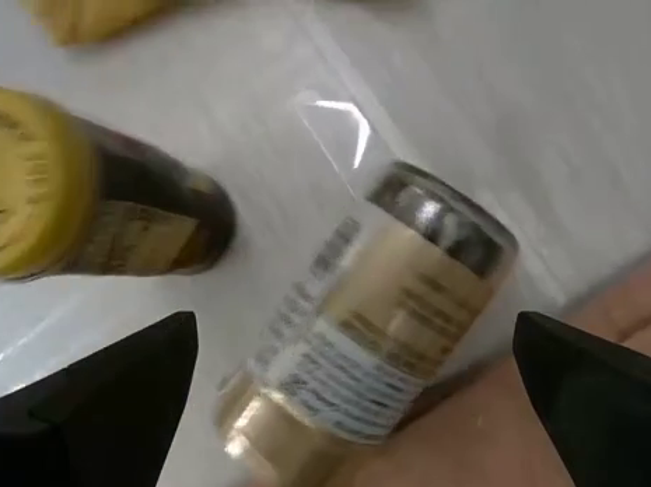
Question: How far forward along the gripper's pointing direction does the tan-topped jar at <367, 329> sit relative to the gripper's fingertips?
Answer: roughly 21 mm

